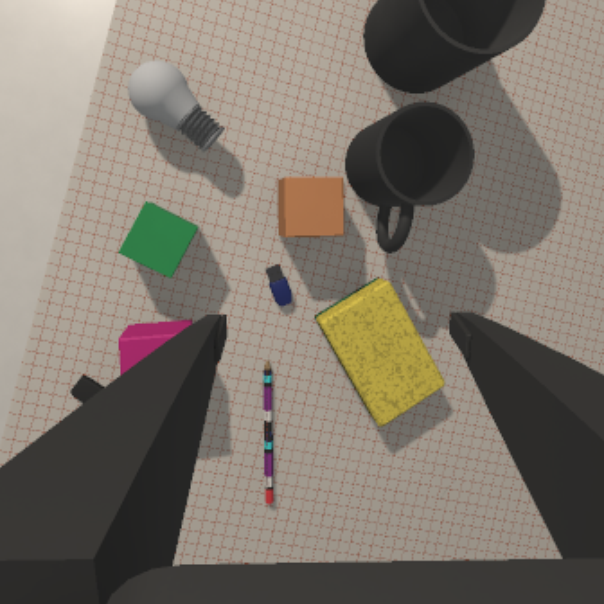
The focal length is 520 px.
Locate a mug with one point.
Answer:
(410,162)

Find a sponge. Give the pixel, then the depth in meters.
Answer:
[380, 351], 0.421 meters

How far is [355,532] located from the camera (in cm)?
47.4

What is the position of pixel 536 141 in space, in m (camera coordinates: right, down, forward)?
(0.209, -0.144, 0.443)

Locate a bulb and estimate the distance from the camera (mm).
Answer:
(171, 103), 351 mm

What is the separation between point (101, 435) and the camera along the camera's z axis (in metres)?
0.093

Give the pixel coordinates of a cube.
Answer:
[159, 239]

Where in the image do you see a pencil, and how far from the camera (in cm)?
(268, 434), 43.9 cm

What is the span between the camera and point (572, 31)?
431mm

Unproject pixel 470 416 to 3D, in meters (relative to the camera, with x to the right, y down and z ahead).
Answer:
(0.148, 0.097, 0.475)

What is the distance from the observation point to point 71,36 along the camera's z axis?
111.1 cm

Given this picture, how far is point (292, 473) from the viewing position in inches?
17.92

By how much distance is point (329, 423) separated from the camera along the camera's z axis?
454mm

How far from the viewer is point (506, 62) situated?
0.426 meters

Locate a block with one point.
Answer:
(311,207)

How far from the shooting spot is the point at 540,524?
0.505m
